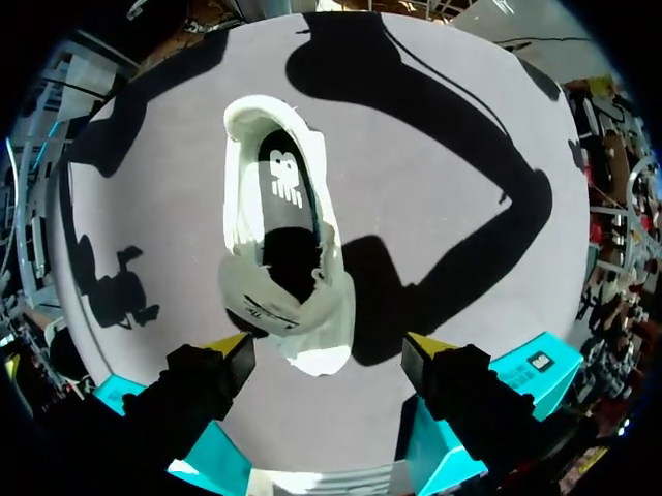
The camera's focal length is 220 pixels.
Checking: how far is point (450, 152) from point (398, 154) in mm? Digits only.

77

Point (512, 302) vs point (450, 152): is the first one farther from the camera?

Yes

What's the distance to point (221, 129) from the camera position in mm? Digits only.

222

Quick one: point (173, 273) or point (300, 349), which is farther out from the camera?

point (173, 273)

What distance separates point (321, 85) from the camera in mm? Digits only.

215

